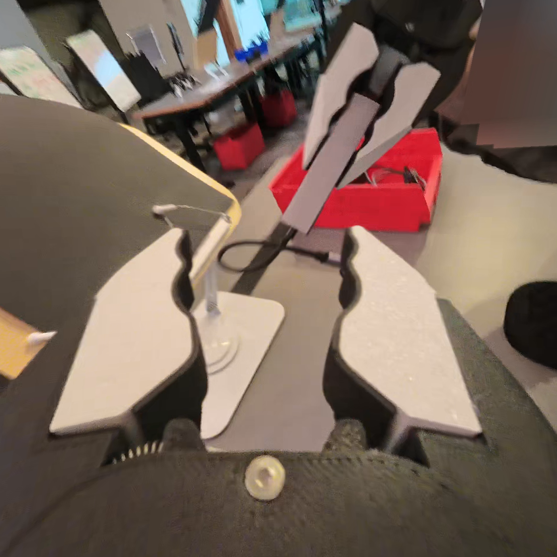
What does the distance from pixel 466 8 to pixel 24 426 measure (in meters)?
0.308

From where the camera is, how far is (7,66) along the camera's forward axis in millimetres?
1058

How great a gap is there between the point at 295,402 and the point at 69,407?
37.8cm

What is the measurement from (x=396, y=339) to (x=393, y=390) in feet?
0.047

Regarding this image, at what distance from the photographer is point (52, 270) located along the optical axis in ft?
1.003

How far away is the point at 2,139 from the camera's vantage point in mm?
372

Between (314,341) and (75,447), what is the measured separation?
1.398 feet

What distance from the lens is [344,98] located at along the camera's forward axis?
21.3 cm

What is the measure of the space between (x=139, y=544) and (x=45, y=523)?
14 mm

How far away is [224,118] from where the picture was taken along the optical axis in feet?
11.507

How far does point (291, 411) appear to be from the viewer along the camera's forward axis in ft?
1.332

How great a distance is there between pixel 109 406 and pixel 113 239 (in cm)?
33.3

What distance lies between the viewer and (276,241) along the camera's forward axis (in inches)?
26.33

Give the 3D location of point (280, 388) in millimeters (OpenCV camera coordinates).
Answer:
(2, 142, 431)

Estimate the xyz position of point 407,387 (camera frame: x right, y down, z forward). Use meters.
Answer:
(0.027, 0.022, 0.069)

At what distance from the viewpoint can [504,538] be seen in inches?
1.85

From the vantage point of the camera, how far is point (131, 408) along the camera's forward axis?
0.207ft

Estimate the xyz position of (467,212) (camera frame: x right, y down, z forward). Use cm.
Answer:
(34.1, -12.2, 57.9)
